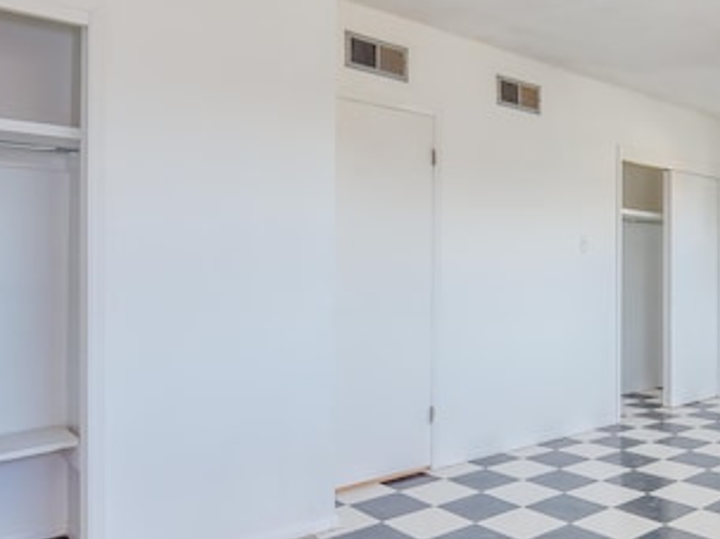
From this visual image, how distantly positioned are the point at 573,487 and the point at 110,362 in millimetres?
2345

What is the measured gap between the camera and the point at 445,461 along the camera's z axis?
13.9 ft

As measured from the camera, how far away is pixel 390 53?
13.1ft

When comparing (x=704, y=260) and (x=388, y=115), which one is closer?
(x=388, y=115)

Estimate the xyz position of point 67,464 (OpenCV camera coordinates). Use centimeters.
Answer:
(-121, 84, 341)

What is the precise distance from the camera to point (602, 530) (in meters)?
3.08

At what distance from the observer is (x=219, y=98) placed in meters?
3.07

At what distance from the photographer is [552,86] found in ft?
15.6

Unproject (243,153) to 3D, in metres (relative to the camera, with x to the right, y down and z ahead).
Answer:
(-0.44, -0.47, 3.12)

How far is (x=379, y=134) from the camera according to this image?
3.97 m

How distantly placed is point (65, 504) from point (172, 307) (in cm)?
115

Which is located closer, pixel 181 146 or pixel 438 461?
pixel 181 146

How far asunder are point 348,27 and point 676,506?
295 centimetres

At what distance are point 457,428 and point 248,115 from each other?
7.29 feet

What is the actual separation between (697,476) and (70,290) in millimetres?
3318

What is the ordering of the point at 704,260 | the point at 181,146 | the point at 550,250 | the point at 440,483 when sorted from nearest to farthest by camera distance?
the point at 181,146 < the point at 440,483 < the point at 550,250 < the point at 704,260

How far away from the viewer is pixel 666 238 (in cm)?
562

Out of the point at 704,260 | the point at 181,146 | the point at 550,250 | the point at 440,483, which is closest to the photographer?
the point at 181,146

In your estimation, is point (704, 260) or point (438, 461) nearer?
point (438, 461)

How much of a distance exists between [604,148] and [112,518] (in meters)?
3.89

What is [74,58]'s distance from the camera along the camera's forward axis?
329cm

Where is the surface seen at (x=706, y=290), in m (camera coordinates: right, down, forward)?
(3.06, 0.19, 5.93)

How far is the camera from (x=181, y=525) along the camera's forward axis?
9.86 feet
